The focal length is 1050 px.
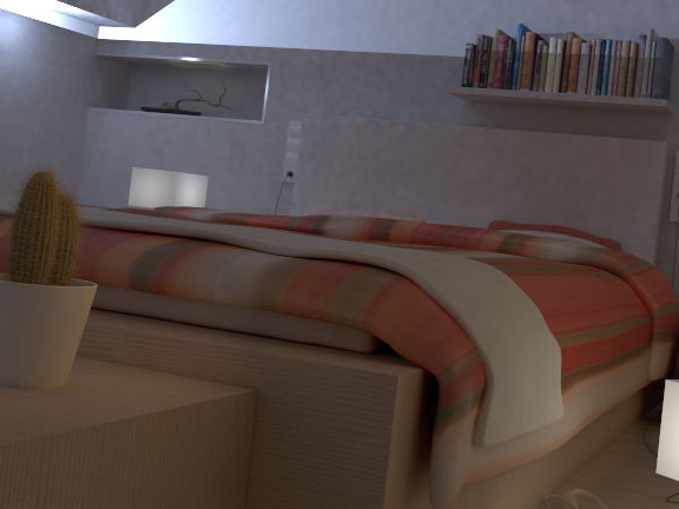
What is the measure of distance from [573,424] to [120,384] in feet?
3.39

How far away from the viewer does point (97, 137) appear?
5.40m

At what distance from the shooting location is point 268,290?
1.60 m

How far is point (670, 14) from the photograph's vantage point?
13.7 feet

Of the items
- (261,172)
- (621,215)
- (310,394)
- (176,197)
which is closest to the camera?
(310,394)

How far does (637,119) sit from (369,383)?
3.13 m

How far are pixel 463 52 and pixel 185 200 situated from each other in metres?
1.39

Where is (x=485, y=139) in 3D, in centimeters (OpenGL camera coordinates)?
(62, 49, -440)

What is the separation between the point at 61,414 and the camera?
48.1 inches

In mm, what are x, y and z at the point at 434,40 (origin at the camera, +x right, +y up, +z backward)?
(424, 958, -4617)

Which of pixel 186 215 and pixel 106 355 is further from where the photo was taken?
pixel 186 215

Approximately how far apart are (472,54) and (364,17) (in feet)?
2.23

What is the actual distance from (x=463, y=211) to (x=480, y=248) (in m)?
1.11

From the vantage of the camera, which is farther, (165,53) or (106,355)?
(165,53)

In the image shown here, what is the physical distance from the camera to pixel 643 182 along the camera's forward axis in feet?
13.5

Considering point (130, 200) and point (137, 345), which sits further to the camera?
point (130, 200)

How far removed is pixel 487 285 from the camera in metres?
1.83

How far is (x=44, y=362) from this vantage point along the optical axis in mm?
1348

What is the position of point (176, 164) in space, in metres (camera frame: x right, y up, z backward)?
(-0.80, 0.45, -5.20)

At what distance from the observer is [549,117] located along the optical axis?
4387 mm

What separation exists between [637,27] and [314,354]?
125 inches

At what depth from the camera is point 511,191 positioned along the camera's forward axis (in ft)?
14.3

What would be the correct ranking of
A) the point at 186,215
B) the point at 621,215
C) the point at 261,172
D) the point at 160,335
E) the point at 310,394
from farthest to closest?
the point at 261,172
the point at 621,215
the point at 186,215
the point at 160,335
the point at 310,394
